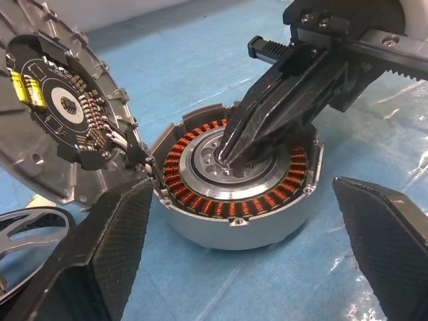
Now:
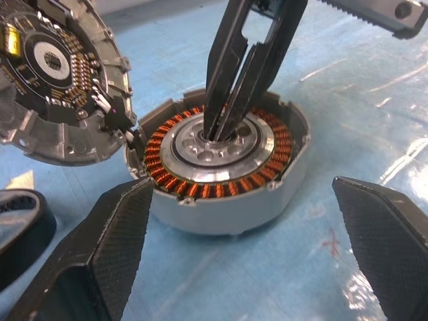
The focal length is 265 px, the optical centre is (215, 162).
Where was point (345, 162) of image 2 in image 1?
[360, 174]
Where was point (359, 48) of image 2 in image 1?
hidden
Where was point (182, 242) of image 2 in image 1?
[209, 257]
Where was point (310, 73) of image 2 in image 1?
hidden
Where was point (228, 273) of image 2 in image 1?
[256, 287]
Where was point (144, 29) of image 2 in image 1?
[150, 40]
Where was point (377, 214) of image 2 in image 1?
on the gripper
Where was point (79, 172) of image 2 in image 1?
hidden
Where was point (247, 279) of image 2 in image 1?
[275, 293]
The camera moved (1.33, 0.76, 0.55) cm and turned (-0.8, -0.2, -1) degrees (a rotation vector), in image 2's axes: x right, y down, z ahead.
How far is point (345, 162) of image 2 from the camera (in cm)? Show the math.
In image 1: (360, 174)
Lens distortion: small
Corrected for the turn = (360, 174) rotated by (0.8, 0.2, 1) degrees = (361, 173)
Parallax in x = 361 - 345 = 16 px
Pixels from centre = 361 - 215 = 146 px
Depth = (focal length * move right - pixels from centre * move ahead) / parallax = (265 * 1.33 - 146 * 0.55) / 16 = (352.45 - 80.3) / 16 = 272.15 / 16 = 17.0 cm
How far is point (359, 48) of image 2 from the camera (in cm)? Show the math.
In image 1: hidden, so can't triangulate
Depth by eye: about 30.0 cm
